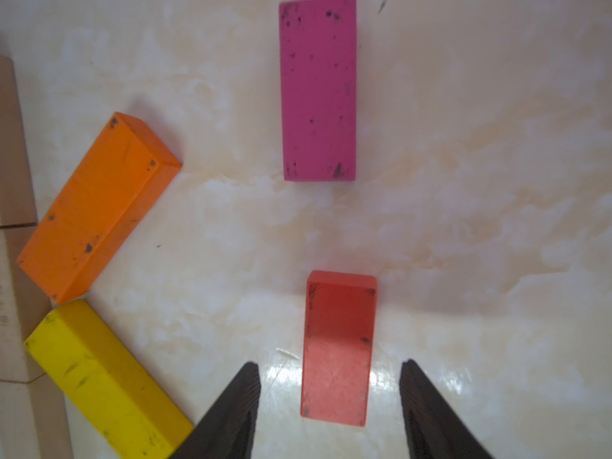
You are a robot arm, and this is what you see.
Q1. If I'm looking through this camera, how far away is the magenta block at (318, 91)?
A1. The depth is 0.098 m.

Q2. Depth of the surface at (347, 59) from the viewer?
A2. Around 0.094 m.

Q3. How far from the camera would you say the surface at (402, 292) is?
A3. It's roughly 0.114 m from the lens.

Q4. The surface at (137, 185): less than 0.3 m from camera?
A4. Yes

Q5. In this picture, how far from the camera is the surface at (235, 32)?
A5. The surface at (235, 32) sits about 0.115 m away.

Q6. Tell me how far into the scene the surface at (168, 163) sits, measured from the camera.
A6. It's about 0.118 m away.

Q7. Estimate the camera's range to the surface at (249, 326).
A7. I'd say 0.132 m.

